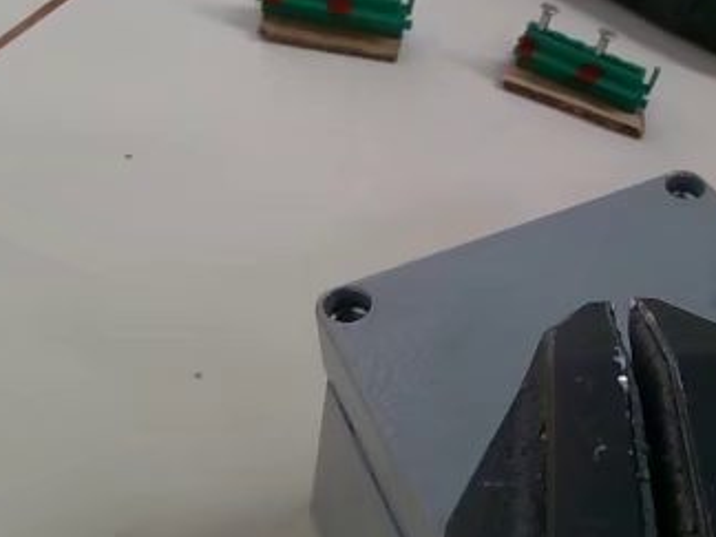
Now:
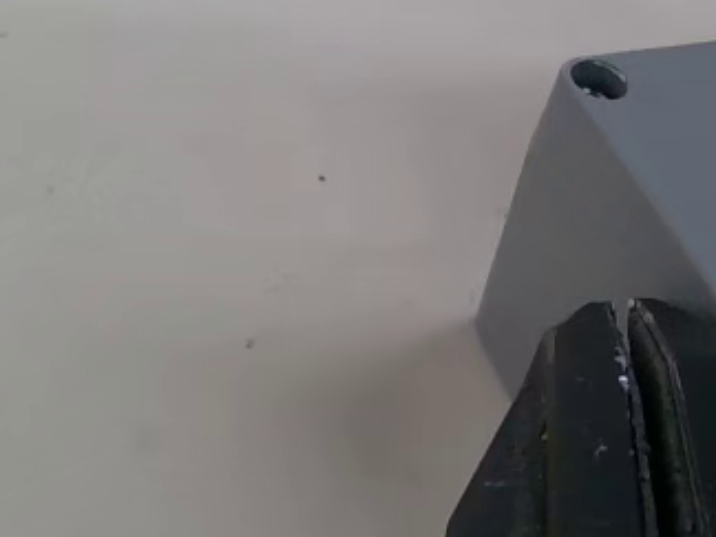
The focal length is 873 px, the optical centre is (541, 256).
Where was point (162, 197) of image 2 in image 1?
[50, 401]
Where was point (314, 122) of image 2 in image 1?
[195, 321]
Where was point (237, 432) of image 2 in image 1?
out of view
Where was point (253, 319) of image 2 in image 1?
[123, 515]
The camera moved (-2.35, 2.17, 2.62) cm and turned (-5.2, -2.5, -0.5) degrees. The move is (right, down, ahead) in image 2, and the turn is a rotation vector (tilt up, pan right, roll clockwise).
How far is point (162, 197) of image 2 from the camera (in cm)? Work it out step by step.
Match in image 1: (50, 401)
Lens distortion: too large to triangulate
Estimated depth: about 14.6 cm
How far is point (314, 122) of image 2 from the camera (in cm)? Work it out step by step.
Match in image 1: (195, 321)
Lens distortion: small
Without the rotation = (195, 321) rotated by (5.2, 2.5, 0.5) degrees = (239, 238)
Shift in y = 238 - 122 = 116 px
Pixels from centre = 238 - 256 = -18 px
Depth = (focal length * move down - pixels from centre * move ahead) / shift = (873 * 2.17 - (-18) * 2.62) / 116 = (1894.41 - (-47.16)) / 116 = 1941.57 / 116 = 16.7 cm
